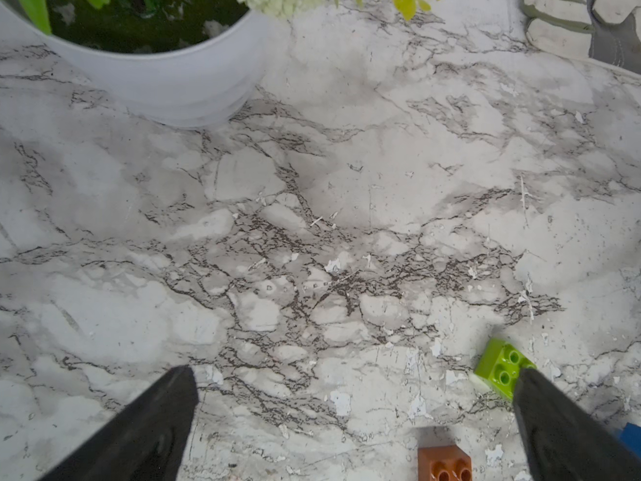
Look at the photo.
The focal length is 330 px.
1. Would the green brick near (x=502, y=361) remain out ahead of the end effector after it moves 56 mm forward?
Yes.
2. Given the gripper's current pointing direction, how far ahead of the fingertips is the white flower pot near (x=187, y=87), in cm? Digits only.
11.1
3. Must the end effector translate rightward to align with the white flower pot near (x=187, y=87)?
No.
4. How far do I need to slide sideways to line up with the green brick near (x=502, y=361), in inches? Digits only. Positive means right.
4.5
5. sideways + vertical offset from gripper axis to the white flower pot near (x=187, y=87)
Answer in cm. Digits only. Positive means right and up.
-8.3, 5.8
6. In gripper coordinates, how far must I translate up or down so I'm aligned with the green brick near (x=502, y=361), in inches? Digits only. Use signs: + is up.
-5.0
